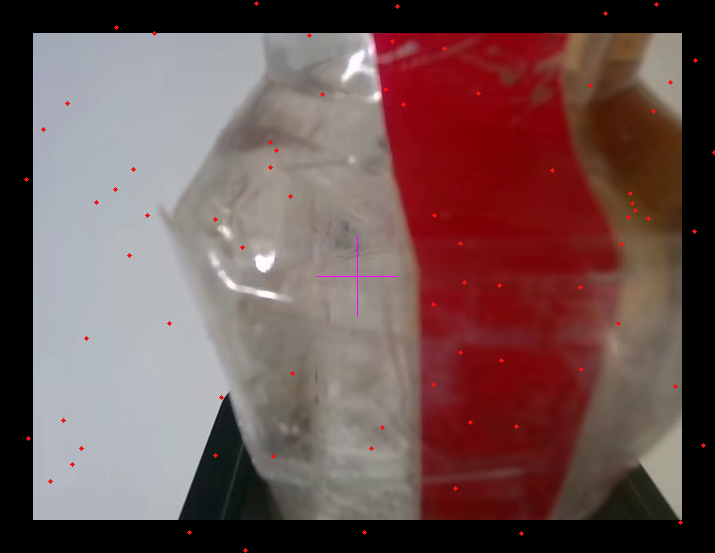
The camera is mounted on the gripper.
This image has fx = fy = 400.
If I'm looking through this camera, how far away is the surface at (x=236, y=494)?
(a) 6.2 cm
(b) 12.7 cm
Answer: (a) 6.2 cm
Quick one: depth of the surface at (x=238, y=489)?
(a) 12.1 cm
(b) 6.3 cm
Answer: (b) 6.3 cm
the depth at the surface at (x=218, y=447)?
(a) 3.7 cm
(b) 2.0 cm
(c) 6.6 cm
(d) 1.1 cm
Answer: (c) 6.6 cm
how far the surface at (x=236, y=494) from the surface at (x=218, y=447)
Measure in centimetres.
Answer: 0.8 cm
